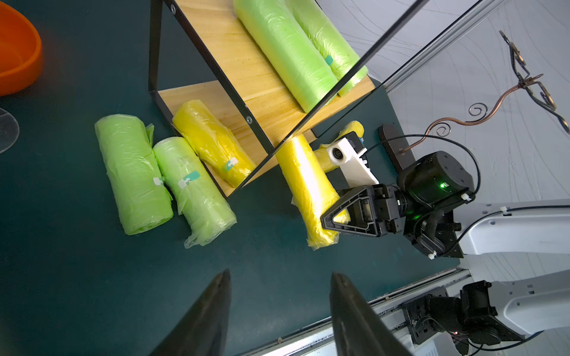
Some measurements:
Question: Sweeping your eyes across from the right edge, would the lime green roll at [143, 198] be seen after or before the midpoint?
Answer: after

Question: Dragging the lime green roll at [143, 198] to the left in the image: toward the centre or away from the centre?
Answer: away from the centre

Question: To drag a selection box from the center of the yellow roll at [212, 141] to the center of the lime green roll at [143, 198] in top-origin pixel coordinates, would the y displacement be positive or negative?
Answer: positive

